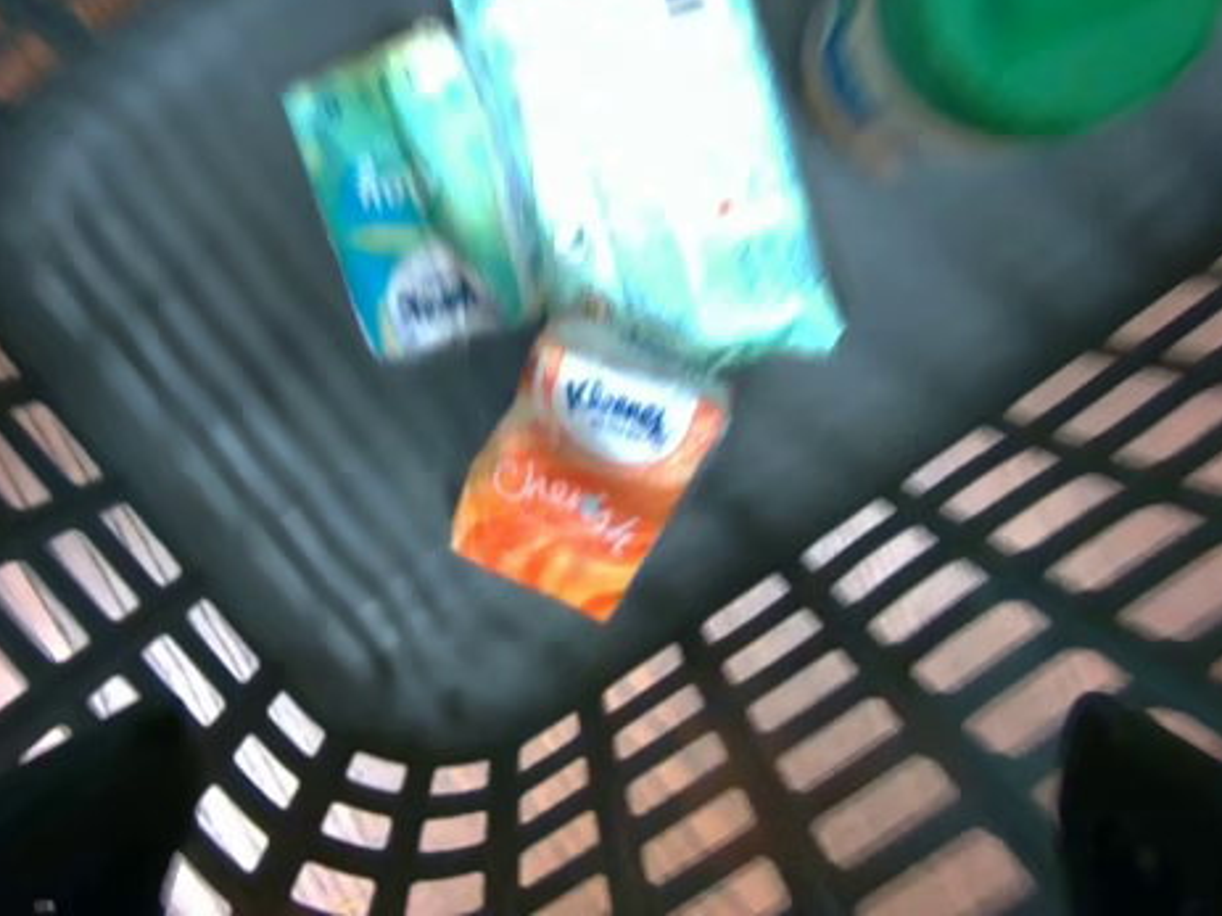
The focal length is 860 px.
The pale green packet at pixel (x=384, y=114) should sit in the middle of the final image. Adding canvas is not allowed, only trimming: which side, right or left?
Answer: right
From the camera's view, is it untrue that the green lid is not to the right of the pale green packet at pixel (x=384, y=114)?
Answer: yes
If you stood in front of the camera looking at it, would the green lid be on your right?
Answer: no
